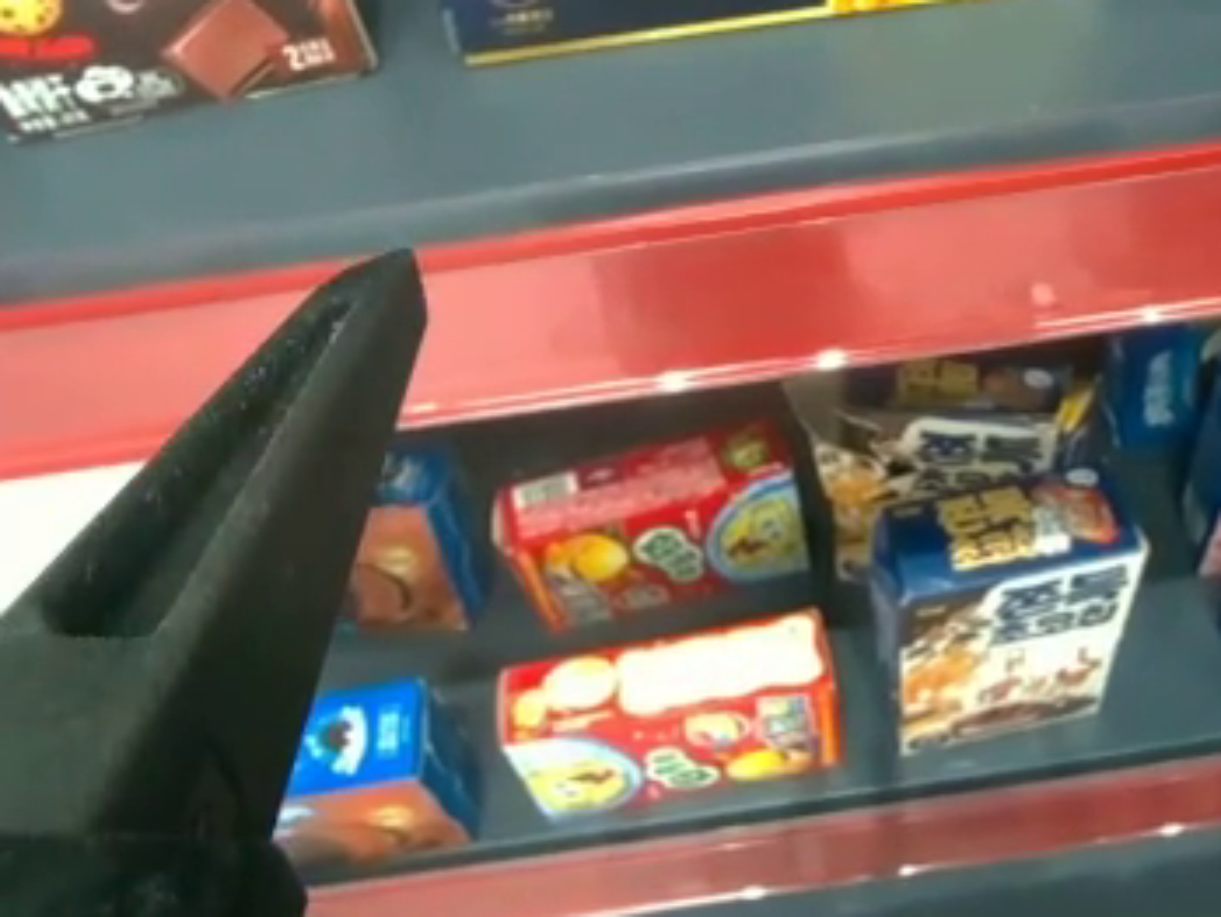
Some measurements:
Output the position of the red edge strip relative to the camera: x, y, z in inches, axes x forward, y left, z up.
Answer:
(10.1, 0.3, 0.6)
